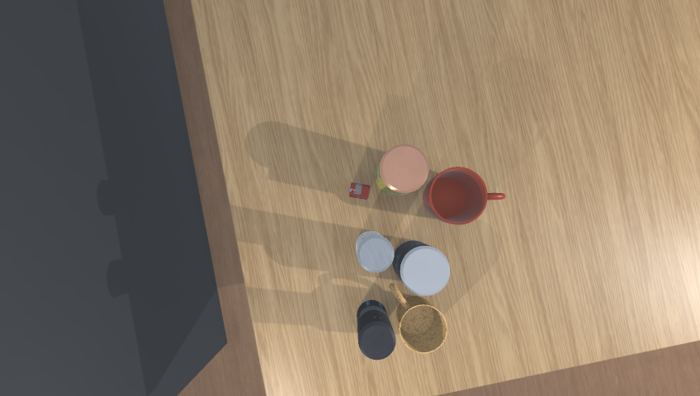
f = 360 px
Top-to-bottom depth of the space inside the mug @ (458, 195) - 0.079 metres
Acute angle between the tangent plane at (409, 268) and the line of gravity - 90 degrees
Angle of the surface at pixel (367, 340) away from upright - 90 degrees
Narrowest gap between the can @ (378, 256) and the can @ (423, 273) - 0.016 metres
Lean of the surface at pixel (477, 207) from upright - 3 degrees
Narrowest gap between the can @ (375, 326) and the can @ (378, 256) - 0.068 metres
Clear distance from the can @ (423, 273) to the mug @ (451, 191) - 0.044 metres
